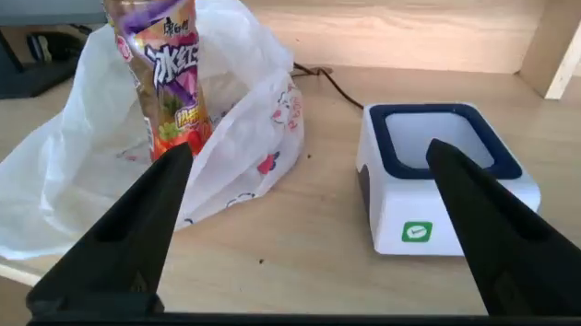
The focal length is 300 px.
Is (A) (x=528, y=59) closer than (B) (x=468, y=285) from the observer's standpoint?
No

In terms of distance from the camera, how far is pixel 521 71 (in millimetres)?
489

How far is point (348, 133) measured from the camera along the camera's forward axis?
0.368 metres

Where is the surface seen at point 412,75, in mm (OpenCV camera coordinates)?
(211, -151, 521)

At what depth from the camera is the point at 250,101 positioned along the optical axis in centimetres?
26.8

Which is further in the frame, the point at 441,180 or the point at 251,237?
the point at 251,237

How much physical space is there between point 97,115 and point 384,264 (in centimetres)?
32.2

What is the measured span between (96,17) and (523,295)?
0.660 m

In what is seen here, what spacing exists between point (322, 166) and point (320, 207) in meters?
0.061

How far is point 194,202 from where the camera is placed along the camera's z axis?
231 mm

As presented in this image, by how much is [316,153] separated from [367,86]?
22.0 centimetres

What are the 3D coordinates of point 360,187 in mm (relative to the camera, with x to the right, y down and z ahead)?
(64, 23, 280)

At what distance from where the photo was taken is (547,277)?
0.067 metres

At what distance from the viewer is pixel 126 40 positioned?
21.6 centimetres

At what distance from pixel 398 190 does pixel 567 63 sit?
404mm

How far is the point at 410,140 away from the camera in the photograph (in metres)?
0.232

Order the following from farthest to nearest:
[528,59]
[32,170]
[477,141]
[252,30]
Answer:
[528,59] → [252,30] → [32,170] → [477,141]

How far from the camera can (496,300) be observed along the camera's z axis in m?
0.081

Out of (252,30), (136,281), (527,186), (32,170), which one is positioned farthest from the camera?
(252,30)

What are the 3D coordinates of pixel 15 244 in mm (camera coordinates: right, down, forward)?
(-187, 55, 204)

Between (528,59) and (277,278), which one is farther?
(528,59)

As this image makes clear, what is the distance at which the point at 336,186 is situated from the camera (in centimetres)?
28.5

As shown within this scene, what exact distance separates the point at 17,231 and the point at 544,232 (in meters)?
0.297
